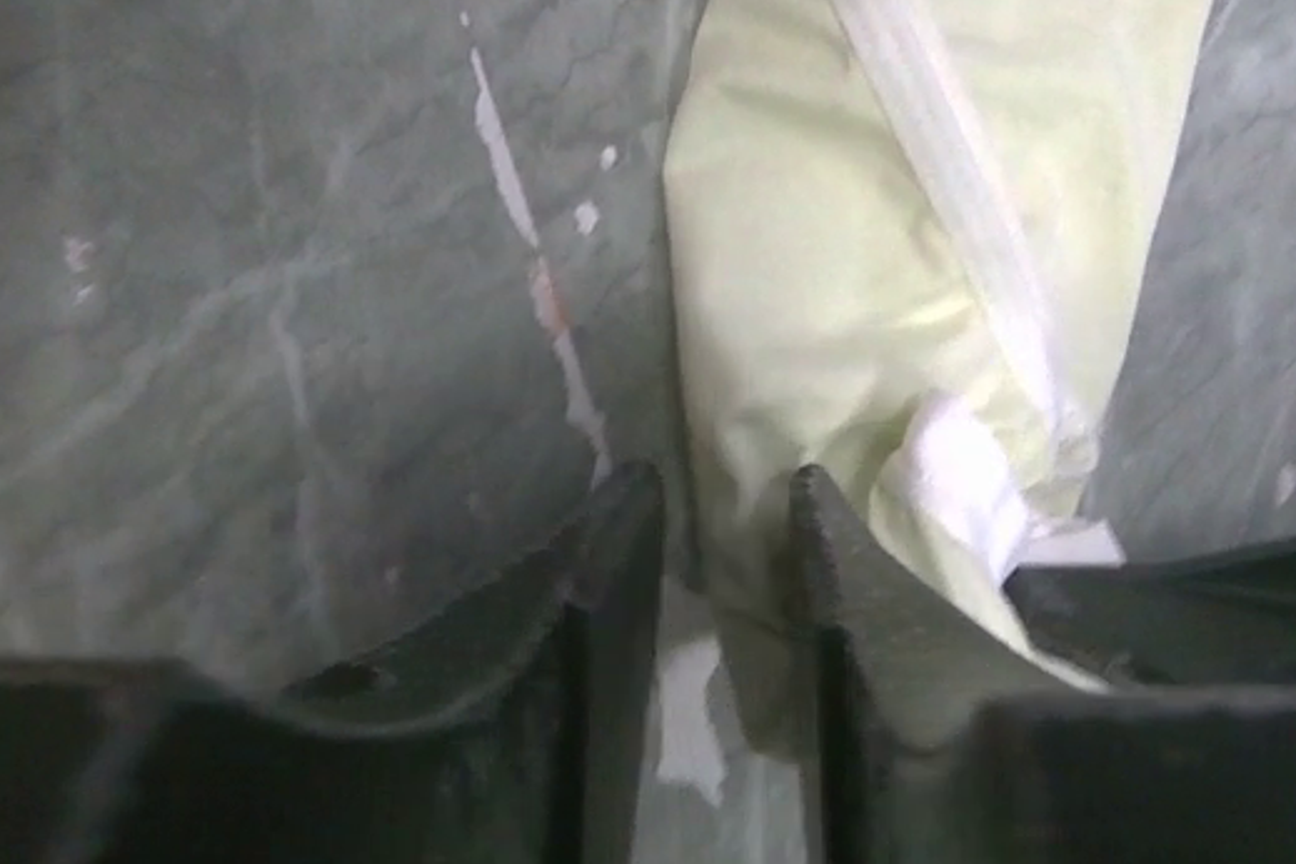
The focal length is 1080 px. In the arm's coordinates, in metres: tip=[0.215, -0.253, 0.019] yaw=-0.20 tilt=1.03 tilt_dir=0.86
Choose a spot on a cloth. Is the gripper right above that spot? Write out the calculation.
Cloth: pixel (935, 101)
Where the gripper would land: (719, 477)
Offset right in the image ≈ 0.030 m
Offset up in the image ≈ 0.054 m
Image right, in the arm's axes = (cos(yaw), sin(yaw)) = (cos(-0.20), sin(-0.20)) = (0.980, -0.199)
Image up, in the arm's axes = (-sin(yaw), cos(yaw)) = (0.199, 0.980)
Move = offset right × image right + offset up × image up = 0.030 × (0.980, -0.199) + 0.054 × (0.199, 0.980) = (0.040, 0.047) m
New position = tip + move = (0.215, -0.253) + (0.040, 0.047) = (0.255, -0.206) m
Length of the move = √(0.040² + 0.047²) = 0.062 m
Lined up (within 0.02 m)? 0.062 ≥ 0.02, so no
